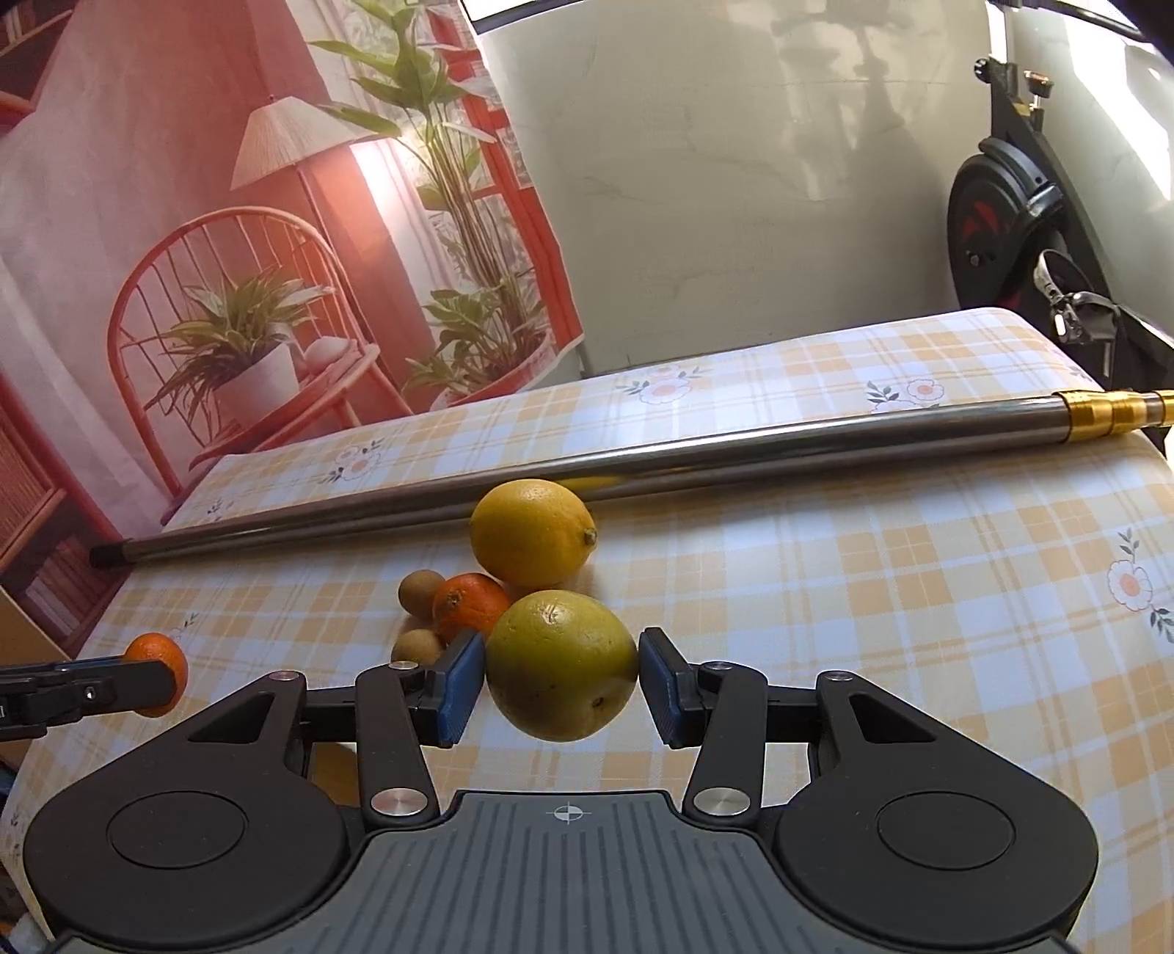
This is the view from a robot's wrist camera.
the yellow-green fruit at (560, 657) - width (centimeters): 4.0
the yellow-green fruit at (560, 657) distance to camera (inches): 5.2
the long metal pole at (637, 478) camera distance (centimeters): 29.7
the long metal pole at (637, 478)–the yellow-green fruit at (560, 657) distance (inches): 7.1
